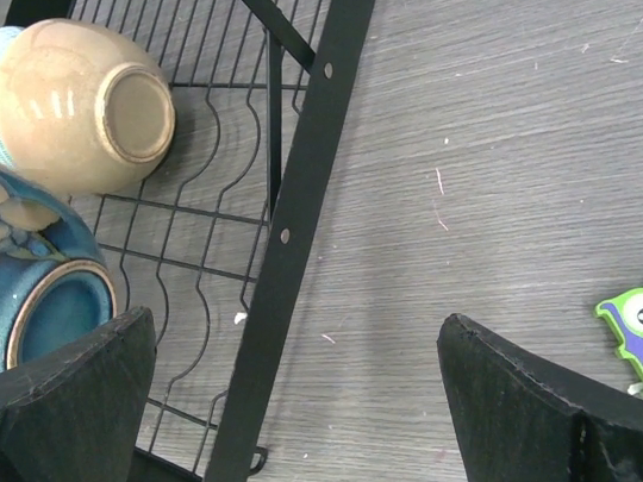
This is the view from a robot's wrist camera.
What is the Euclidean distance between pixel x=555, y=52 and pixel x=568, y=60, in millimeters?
8 millimeters
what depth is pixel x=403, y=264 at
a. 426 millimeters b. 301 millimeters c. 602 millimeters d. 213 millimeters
b
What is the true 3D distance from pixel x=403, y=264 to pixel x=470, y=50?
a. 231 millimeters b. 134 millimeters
b
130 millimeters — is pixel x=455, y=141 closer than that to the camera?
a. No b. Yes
a
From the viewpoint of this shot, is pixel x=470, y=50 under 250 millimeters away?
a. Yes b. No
b
